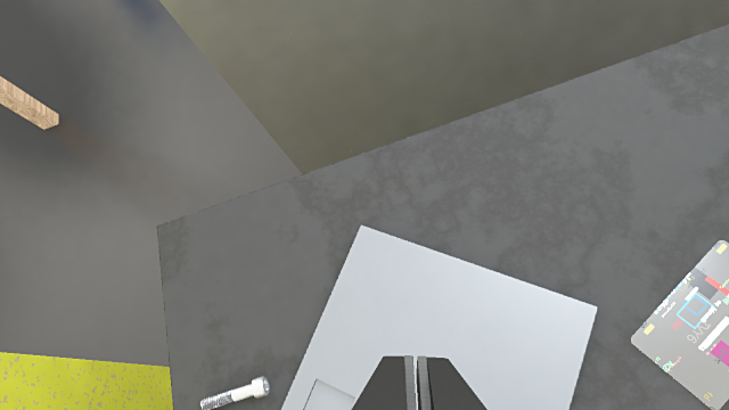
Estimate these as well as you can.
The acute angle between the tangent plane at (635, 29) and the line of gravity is 0°.
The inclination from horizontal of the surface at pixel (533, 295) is 0°.
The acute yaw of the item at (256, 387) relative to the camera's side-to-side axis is 16°.
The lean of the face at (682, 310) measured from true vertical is 90°.
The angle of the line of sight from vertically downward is 25°.
